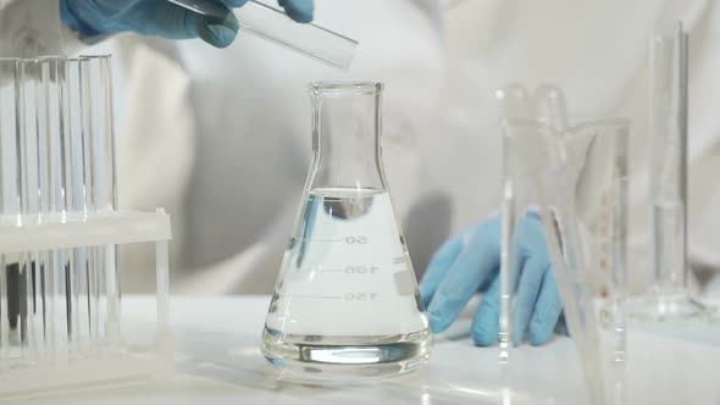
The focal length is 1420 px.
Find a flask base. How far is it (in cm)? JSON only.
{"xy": [345, 355], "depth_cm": 68.6}
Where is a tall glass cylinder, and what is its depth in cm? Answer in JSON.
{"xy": [669, 182], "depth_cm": 97.6}
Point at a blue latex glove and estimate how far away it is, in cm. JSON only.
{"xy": [482, 275], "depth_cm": 84.2}
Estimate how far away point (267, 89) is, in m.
1.18
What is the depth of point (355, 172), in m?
0.72
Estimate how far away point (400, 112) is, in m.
1.19
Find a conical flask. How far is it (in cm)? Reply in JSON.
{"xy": [345, 255], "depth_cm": 70.3}
